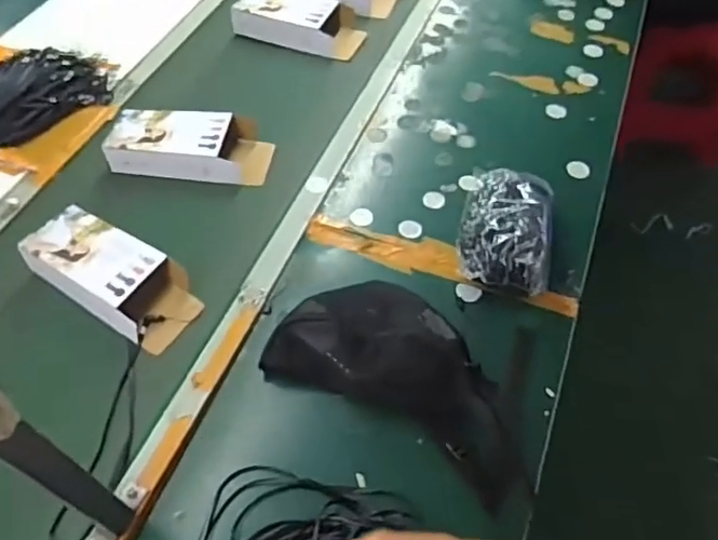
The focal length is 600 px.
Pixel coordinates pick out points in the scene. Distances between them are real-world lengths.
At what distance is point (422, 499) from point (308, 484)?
132 millimetres

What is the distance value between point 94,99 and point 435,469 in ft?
2.867

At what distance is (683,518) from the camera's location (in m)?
1.464

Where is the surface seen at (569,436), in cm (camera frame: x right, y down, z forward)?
(59.9, 47.4, 172.1)

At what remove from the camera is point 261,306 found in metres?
0.821

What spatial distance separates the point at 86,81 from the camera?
3.630 feet

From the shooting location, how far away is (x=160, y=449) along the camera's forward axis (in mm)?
707

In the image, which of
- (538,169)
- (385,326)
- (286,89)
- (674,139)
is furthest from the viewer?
(674,139)

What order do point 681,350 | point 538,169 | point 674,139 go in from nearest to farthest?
point 538,169 < point 681,350 < point 674,139

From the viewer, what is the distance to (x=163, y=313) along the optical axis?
819 millimetres

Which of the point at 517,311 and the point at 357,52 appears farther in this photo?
the point at 357,52

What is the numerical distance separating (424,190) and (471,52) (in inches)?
14.67

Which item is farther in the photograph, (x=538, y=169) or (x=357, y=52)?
(x=357, y=52)

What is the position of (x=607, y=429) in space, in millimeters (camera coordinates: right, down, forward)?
(683, 438, 1663)

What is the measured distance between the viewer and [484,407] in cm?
68.7

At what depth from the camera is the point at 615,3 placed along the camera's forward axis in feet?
3.998

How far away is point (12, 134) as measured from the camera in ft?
3.355

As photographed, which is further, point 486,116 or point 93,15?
point 93,15

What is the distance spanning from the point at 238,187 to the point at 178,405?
370 millimetres

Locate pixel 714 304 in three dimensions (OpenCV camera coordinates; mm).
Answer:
(906, 87, 1539)

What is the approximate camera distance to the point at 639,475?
5.104ft

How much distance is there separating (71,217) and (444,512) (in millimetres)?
637

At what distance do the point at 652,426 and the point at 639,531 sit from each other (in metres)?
0.266
